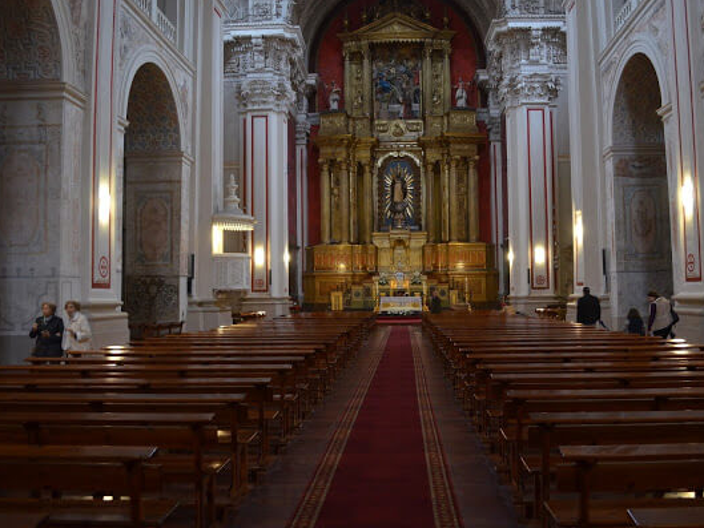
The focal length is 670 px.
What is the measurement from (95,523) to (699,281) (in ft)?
28.4

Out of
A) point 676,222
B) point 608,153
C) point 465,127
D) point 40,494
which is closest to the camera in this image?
point 40,494

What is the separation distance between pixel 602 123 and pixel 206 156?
8.18m

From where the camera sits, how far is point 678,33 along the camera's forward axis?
9497 mm

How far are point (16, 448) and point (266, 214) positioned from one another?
16.7m

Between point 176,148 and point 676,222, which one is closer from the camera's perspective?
point 676,222

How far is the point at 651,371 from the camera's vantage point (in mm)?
4925

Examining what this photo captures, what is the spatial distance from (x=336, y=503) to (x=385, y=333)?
1504 cm

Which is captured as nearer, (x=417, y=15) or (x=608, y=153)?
(x=608, y=153)

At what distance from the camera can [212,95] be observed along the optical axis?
48.0 ft

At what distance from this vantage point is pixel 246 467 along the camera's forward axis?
4.42 meters

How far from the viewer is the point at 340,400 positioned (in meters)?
7.97

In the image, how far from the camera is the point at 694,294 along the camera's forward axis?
898 centimetres

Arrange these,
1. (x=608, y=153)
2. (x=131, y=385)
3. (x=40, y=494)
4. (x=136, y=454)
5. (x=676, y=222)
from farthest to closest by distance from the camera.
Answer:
(x=608, y=153)
(x=676, y=222)
(x=131, y=385)
(x=40, y=494)
(x=136, y=454)

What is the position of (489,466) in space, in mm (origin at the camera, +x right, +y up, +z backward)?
(1006, -1483, -4889)

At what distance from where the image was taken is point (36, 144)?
898 cm

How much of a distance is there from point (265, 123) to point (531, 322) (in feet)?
34.3

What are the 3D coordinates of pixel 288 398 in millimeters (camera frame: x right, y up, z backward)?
(-545, -1152, -5787)

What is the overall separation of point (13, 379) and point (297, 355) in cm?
264

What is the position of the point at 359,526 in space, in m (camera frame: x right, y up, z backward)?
(0.04, -1.41, -3.62)

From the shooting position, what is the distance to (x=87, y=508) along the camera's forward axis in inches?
112

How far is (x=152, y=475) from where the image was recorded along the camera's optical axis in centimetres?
276
